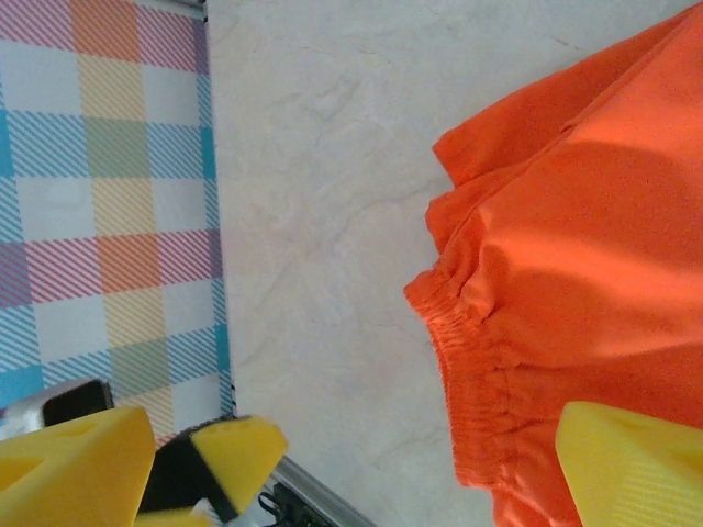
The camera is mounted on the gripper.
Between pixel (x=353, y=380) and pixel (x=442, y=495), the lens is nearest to pixel (x=442, y=495).
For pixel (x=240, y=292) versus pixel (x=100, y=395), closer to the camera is pixel (x=100, y=395).
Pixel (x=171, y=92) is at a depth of 69.5 centimetres.
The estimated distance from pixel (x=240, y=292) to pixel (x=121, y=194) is 23.7 centimetres.
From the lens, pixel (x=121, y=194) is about 65.8 centimetres away.
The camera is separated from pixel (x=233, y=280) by 66.4 centimetres.
